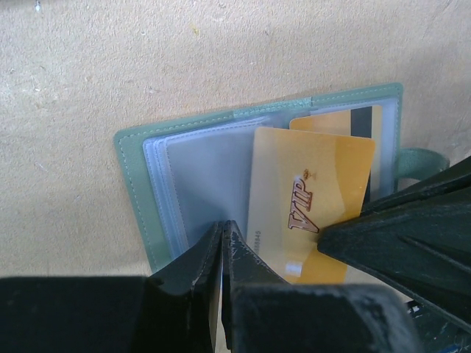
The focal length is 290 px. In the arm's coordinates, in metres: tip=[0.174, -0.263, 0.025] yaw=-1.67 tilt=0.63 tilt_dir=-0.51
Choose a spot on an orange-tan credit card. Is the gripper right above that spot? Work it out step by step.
Orange-tan credit card: at (310, 176)
Going straight down, the gripper lands at: (217, 217)
Error right in the image ≈ 0.041 m
Error up in the image ≈ 0.027 m
Image right, in the arm's axes = (cos(yaw), sin(yaw)) = (cos(-1.67), sin(-1.67)) = (-0.099, -0.995)
Image up, in the arm's axes = (-sin(yaw), cos(yaw)) = (0.995, -0.099)
Move = error right · image right + error up · image up = 0.041 · (-0.099, -0.995) + 0.027 · (0.995, -0.099) = (0.023, -0.043) m
Target = tip + move = (0.174, -0.263) + (0.023, -0.043) = (0.197, -0.306) m
Length of the move = √(0.023² + (-0.043)²) = 0.049 m
Lined up (within 0.02 m)? 0.049 ≥ 0.02, so no
